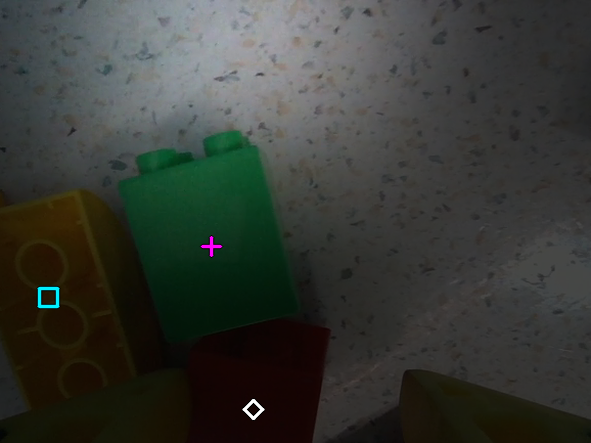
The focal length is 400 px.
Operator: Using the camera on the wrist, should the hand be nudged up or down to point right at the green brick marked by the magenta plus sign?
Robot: up
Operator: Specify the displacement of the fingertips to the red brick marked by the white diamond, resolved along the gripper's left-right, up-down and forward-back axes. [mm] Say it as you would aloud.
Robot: nine millimetres to the left, four millimetres down, two millimetres back
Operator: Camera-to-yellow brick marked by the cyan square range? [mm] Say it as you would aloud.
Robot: one hundred nine millimetres
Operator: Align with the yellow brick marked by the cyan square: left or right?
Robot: left
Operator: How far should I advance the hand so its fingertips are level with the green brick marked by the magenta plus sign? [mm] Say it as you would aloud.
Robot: ten millimetres
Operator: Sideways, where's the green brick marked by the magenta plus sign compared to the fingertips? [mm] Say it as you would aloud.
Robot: eighteen millimetres to the left
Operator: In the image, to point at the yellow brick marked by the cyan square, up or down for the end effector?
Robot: up
